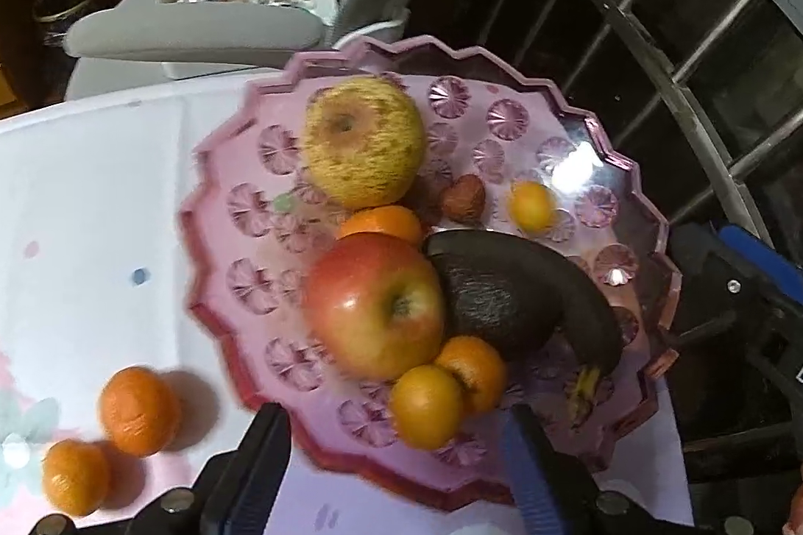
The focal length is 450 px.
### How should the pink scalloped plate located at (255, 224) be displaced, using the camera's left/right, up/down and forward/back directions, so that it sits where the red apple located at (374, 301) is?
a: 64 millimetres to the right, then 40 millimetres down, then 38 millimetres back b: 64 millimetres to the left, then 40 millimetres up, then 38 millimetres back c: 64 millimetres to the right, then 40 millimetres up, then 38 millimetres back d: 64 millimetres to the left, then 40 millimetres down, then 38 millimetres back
a

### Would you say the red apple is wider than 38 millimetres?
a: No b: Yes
b

